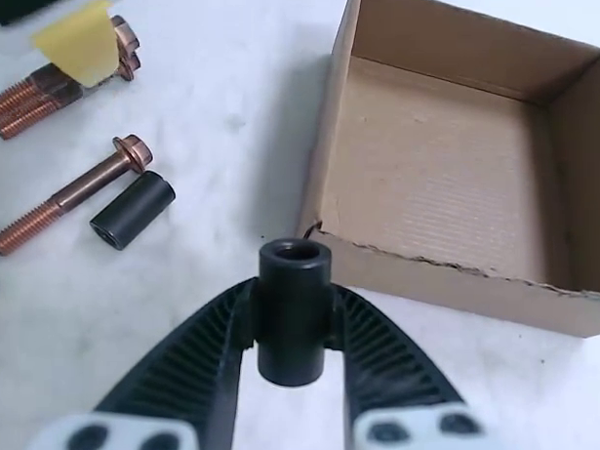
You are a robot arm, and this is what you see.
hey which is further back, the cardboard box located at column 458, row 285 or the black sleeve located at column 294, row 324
The cardboard box
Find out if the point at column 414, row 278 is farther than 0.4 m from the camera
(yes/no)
No
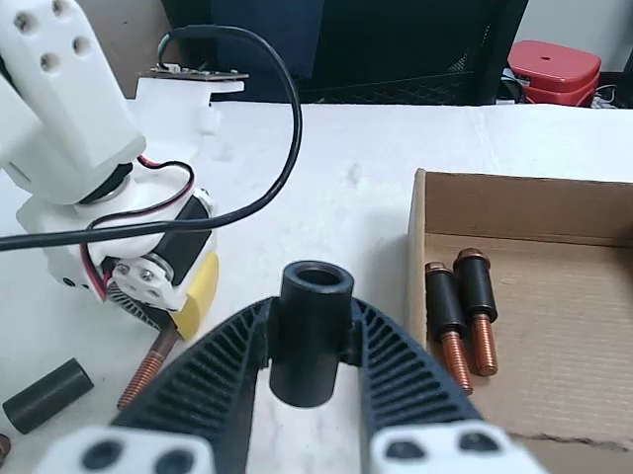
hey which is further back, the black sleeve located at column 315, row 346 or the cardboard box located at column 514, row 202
The cardboard box
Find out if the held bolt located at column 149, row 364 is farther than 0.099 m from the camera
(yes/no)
Yes
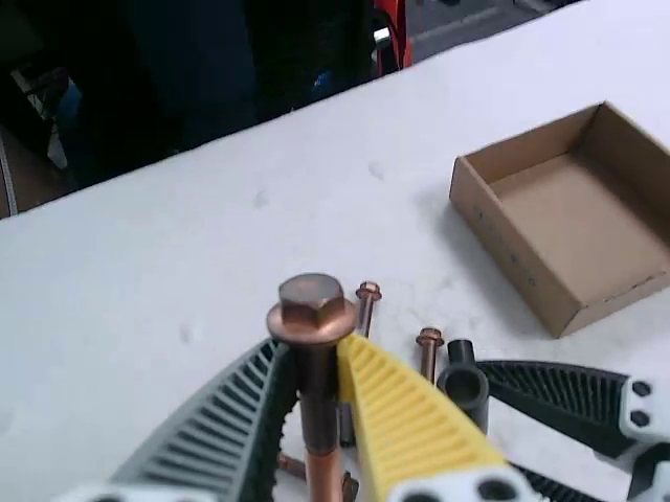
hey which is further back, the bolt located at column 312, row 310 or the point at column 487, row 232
The point at column 487, row 232
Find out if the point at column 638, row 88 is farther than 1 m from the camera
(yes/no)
No
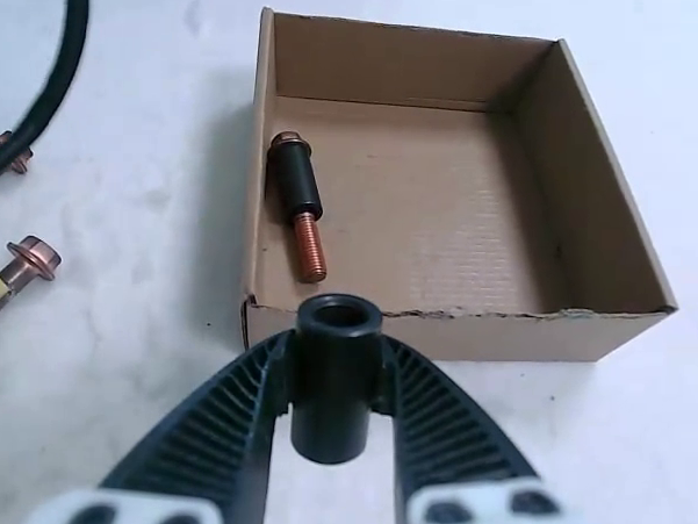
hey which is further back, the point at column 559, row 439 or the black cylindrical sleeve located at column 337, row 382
The point at column 559, row 439
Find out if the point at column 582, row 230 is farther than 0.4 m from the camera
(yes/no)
No
